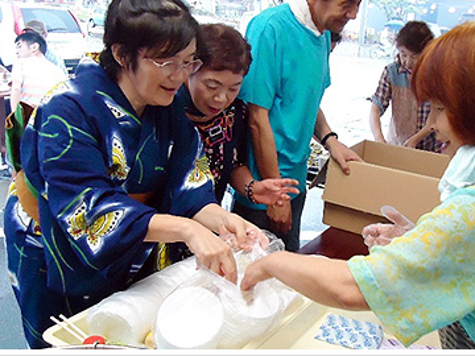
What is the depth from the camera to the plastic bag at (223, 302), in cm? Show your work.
Edge pixels: (154, 319), (284, 249)
True size across the line of sight ≈ 29.3 cm
Size in the image = √((284 - 154)² + (319 - 249)²) = 148 px
Focal length ≈ 490 px
Distance = focal length · true size / size in the image = 490 · 29.3 / 148 = 97.0 cm
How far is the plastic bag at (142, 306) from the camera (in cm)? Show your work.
Edge pixels: (88, 329), (197, 272)
True size across the line of sight ≈ 24.7 cm
Size in the image = √((197 - 88)² + (329 - 272)²) = 123 px
Distance = focal length · true size / size in the image = 490 · 24.7 / 123 = 98.4 cm
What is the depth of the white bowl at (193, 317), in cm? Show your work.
Edge pixels: (155, 318), (224, 318)
True size across the line of sight ≈ 13.3 cm
Size in the image = 224 - 155 = 69 px
Distance = focal length · true size / size in the image = 490 · 13.3 / 69 = 94.4 cm
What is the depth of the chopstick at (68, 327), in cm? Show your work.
Edge pixels: (50, 316), (85, 342)
True size across the line of sight ≈ 8.5 cm
Size in the image = √((85 - 50)² + (342 - 316)²) = 44 px
Distance = focal length · true size / size in the image = 490 · 8.5 / 44 = 94.7 cm
